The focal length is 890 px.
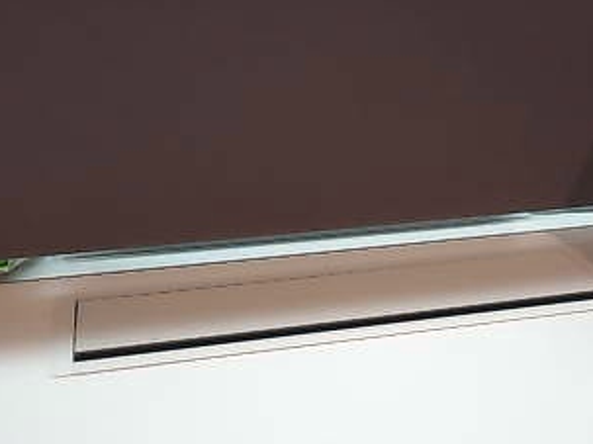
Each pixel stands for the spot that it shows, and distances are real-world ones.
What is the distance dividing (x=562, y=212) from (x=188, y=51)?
0.358 m

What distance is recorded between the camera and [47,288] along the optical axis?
0.664 metres

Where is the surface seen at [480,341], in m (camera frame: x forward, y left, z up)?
(0.565, -0.119, -0.077)

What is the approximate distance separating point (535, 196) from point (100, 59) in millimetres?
342

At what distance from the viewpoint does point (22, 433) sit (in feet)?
1.583

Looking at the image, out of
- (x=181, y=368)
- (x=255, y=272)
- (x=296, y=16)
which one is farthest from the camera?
(x=255, y=272)

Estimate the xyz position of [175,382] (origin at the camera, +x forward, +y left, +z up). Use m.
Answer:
(0.528, 0.072, -0.095)

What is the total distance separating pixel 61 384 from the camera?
53.0cm

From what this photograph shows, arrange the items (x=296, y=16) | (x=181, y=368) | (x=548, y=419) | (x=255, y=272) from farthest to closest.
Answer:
(x=255, y=272) > (x=296, y=16) > (x=181, y=368) > (x=548, y=419)

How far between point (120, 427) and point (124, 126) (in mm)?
228

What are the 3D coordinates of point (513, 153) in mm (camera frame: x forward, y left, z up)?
(688, -169, 54)

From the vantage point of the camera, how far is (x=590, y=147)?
0.698m

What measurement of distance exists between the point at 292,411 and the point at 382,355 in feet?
0.281

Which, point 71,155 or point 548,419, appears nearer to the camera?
point 548,419

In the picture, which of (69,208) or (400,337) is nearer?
(400,337)

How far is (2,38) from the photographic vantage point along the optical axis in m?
0.595

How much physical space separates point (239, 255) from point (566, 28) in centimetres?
30.2

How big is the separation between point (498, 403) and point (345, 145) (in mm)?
247

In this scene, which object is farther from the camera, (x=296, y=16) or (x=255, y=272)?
(x=255, y=272)

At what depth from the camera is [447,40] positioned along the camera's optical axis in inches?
25.44

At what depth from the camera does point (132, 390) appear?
0.520m

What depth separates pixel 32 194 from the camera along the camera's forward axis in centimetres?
63.5

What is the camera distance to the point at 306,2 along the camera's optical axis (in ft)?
2.028
